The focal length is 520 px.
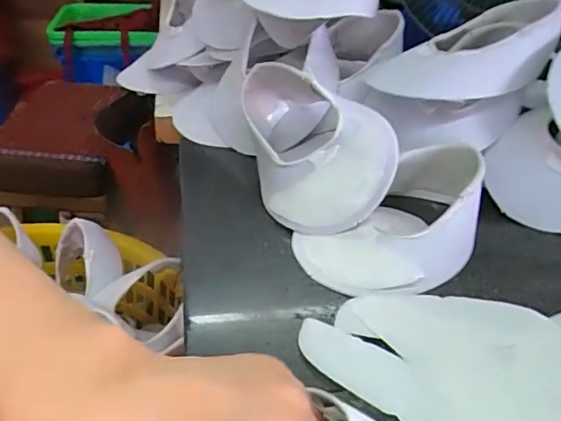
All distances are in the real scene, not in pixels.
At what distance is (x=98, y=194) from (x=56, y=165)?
9.2cm

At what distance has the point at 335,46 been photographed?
553mm

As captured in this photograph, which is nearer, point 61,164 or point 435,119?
point 435,119

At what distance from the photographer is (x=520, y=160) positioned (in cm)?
43.8

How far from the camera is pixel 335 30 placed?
530 mm

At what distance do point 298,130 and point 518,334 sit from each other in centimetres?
27.3

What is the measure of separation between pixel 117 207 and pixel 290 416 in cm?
88.4

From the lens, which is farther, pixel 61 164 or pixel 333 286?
pixel 61 164

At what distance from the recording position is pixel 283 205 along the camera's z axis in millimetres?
428

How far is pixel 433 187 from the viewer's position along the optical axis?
0.46 metres

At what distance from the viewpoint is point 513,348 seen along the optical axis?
1.086ft

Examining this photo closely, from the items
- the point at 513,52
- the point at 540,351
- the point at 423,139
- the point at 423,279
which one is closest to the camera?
the point at 540,351

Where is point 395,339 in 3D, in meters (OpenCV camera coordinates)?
(0.075, 0.084, 0.336)

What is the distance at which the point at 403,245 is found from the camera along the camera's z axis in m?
0.39

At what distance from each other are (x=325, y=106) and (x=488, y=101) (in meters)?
0.15

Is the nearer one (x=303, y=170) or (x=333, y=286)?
(x=333, y=286)

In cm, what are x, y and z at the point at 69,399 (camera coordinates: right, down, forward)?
(-6.6, 5.9, 16.2)

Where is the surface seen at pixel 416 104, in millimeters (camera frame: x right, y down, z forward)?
(118, -92, 450)

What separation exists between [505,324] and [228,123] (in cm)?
33.2

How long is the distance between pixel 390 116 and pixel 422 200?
3.23 inches

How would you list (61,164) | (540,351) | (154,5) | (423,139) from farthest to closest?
(154,5)
(61,164)
(423,139)
(540,351)

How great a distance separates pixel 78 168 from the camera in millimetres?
948

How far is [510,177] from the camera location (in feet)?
1.45
